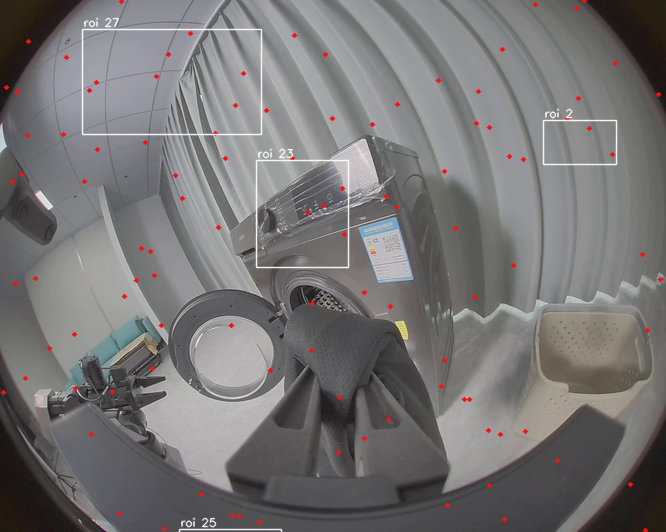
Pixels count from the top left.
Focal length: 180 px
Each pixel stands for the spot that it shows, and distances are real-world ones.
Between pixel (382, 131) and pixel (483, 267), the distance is 752 mm.
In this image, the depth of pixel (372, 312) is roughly 395 mm.
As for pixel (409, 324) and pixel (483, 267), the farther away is pixel (483, 267).
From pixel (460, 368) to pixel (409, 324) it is 571 mm.
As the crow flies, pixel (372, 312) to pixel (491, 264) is 686 mm.
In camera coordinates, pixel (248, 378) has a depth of 589 mm.
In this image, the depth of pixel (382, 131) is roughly 664 mm.
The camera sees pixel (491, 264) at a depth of 652 mm.
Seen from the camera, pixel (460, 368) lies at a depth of 608 mm.
